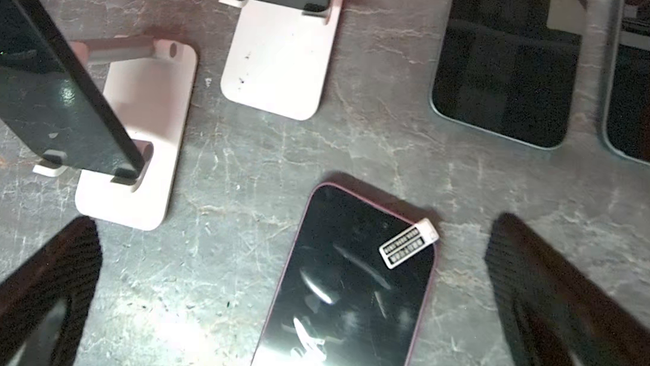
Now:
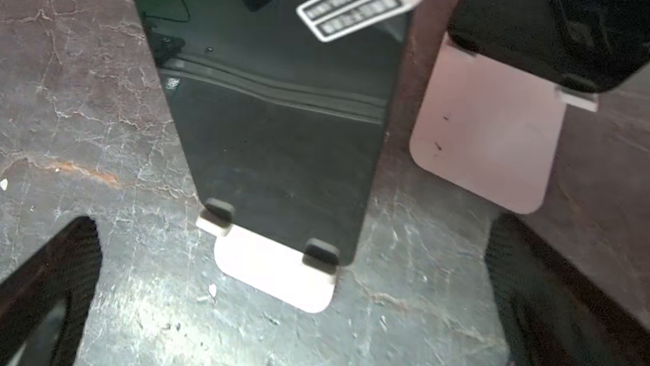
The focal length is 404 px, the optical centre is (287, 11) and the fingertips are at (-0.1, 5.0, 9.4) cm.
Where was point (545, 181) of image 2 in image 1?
[320, 90]
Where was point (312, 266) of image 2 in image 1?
[119, 183]
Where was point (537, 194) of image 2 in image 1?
[315, 101]
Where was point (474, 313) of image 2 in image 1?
[274, 205]
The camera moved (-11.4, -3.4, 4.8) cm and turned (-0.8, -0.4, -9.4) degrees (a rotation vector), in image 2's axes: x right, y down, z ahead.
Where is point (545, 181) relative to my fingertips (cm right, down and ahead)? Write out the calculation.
In image 1: (320, 90)
Lens distortion: small
Corrected for the turn = (320, 90) rotated by (0.8, 0.4, 9.4) degrees = (310, 89)
Disparity in x = 310 - 545 = -235 px
Pixels from centre = 310 - 287 = 23 px
Depth = (focal length * move right - pixels from centre * move ahead) / disparity = (404 * (-11.4) - 23 * 4.8) / (-235) = (-4605.6 - 110.4) / (-235) = -4716 / (-235) = 20.1 cm
Right of the camera ≈ 12.9 cm
Down from the camera ≈ 8.0 cm
From the fingertips = (right, down, depth) - fingertips = (12.9, 8.0, 20.1) - (-0.1, 5.0, 9.4) = (13.0, 3.0, 10.7) cm
Would the fingertips close on that exact spot? no
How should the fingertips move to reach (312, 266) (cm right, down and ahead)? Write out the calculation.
In image 1: (119, 183)
Lens distortion: small
Corrected for the turn = (119, 183) rotated by (0.8, 0.4, 9.4) degrees = (98, 147)
Disparity in x = 98 - 312 = -214 px
Pixels from centre = 98 - 287 = -189 px
Depth = (focal length * move right - pixels from centre * move ahead) / disparity = (404 * (-11.4) - (-189) * 4.8) / (-214) = (-4605.6 - (-907.2)) / (-214) = -3698.4 / (-214) = 17.3 cm
Right of the camera ≈ 1.1 cm
Down from the camera ≈ 10.2 cm
From the fingertips = (right, down, depth) - fingertips = (1.1, 10.2, 17.3) - (-0.1, 5.0, 9.4) = (1.2, 5.2, 7.9) cm
Would the fingertips close on that exact spot? no
